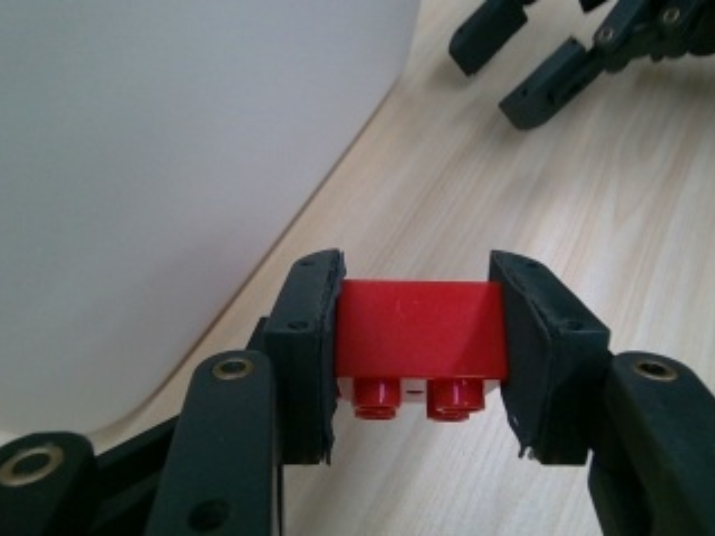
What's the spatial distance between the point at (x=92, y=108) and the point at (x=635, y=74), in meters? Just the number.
0.303
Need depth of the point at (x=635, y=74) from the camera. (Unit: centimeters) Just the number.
28.3
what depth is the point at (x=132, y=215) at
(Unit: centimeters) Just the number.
11.2
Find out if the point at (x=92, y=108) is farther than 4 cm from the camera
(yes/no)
Yes
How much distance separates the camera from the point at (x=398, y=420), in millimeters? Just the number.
173
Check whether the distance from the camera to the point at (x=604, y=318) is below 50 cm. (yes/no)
Yes
